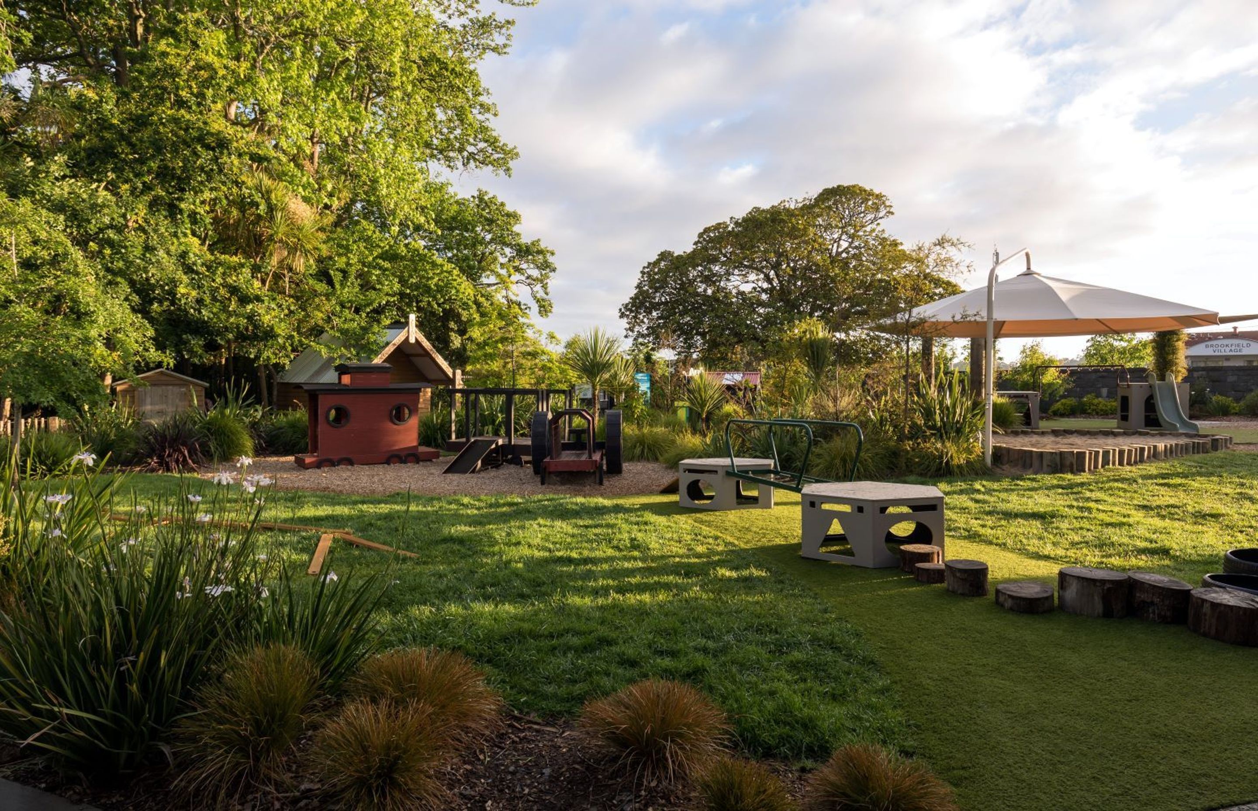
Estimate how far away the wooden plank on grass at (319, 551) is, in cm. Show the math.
Edge pixels: (329, 533), (310, 575)
Real span ≈ 30.2 cm
Apparent span = √((329 − 310)² + (575 − 533)²) = 46 px
Focal length ≈ 700 px
Distance from the camera = focal length × real span / apparent span = 700 × 30.2 / 46 = 459.6 cm
